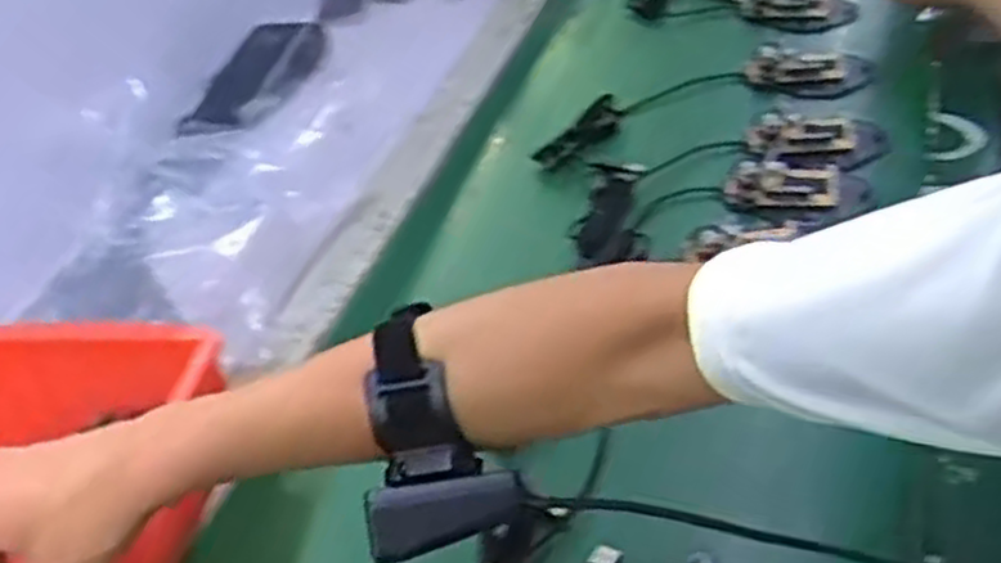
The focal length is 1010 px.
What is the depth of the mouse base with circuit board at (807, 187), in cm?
76.1
